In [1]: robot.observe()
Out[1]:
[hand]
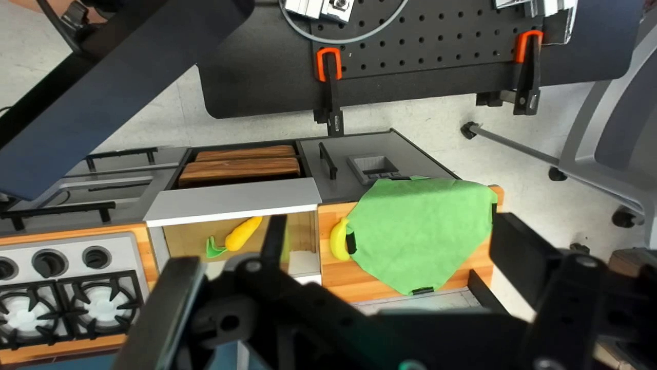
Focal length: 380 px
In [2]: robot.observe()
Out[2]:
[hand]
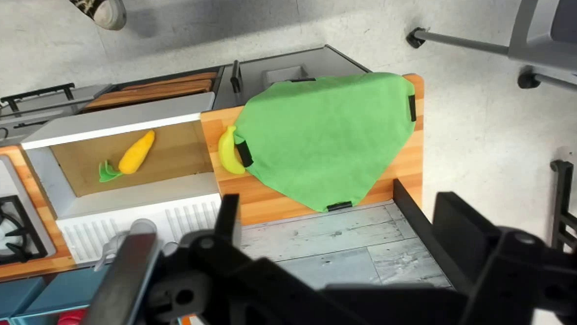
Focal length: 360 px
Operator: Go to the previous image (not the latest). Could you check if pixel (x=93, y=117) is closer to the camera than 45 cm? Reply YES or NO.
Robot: YES
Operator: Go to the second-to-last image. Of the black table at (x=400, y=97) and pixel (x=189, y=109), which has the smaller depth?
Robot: black table at (x=400, y=97)
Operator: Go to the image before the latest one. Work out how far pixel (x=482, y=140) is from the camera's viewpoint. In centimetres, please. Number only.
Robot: 146.0
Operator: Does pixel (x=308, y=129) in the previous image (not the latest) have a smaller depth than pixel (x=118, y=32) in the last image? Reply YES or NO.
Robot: NO
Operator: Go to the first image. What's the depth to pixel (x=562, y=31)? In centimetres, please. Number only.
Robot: 51.2
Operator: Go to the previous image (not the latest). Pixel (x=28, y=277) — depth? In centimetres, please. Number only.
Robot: 68.7
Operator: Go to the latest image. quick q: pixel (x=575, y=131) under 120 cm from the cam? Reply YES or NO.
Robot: NO
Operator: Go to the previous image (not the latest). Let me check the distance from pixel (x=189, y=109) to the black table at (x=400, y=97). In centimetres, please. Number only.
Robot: 86.7
